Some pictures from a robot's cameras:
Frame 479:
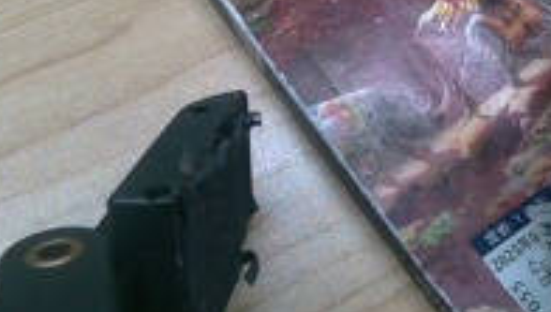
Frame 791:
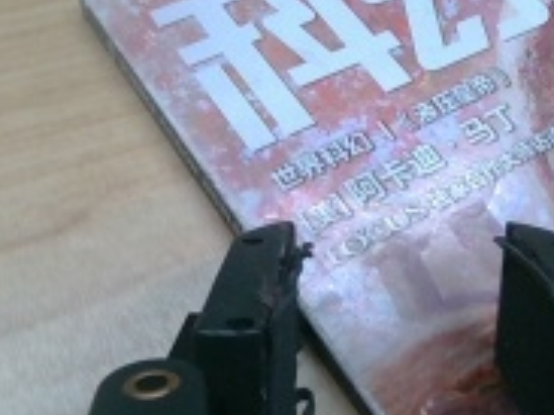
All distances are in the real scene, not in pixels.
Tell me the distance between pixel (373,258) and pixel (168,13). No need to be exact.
75 mm

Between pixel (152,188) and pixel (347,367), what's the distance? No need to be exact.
48 mm

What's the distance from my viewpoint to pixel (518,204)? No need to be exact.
111 mm

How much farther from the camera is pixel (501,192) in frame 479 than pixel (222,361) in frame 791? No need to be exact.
38 mm

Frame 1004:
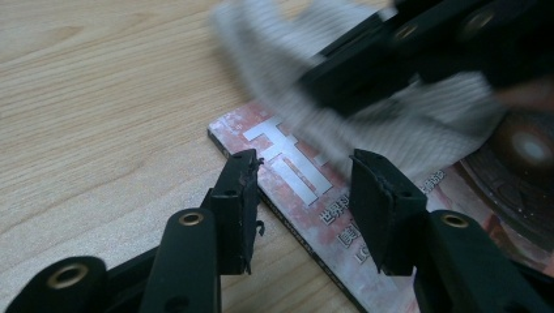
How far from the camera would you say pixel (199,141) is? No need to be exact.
122 mm

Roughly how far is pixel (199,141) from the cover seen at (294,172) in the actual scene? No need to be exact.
43 mm

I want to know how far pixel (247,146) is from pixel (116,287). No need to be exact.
72 mm

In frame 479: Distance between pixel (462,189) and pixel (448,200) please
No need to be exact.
4 mm

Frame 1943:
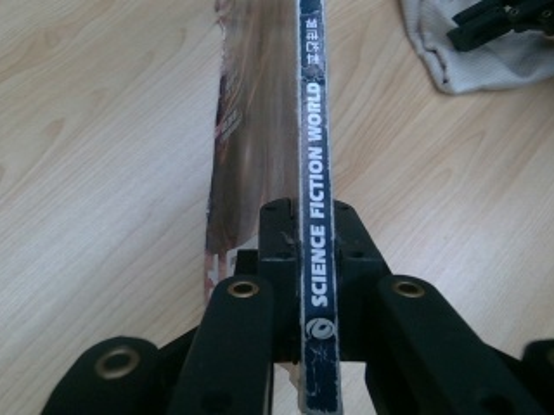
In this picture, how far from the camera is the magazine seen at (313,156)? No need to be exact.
87 mm

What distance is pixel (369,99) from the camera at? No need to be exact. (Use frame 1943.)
302 mm

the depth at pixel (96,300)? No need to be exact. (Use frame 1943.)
233 mm

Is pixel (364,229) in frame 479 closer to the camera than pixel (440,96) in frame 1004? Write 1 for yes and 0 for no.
1

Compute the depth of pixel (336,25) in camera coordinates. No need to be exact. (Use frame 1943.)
318 mm

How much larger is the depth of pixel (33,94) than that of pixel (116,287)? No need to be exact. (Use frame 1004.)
66 mm

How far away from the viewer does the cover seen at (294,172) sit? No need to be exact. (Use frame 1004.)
115 mm

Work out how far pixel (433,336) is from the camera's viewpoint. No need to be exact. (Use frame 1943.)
61 mm

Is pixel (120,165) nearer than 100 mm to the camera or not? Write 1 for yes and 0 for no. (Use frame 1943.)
0

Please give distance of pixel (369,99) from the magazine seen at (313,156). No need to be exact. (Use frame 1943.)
237 mm

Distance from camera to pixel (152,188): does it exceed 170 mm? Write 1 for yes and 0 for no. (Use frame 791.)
0

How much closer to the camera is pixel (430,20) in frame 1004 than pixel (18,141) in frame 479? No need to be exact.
33 mm

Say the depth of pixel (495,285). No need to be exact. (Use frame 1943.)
275 mm

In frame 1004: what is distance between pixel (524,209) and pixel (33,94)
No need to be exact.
216 mm

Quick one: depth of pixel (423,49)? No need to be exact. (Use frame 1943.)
322 mm

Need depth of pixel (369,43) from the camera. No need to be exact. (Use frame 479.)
124 mm

